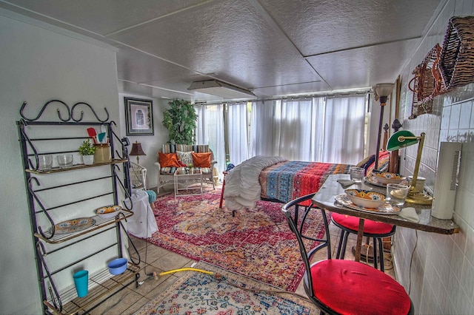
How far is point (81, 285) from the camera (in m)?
1.73
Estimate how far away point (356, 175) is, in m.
1.72
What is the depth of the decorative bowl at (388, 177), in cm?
148.0
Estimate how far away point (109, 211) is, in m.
1.82
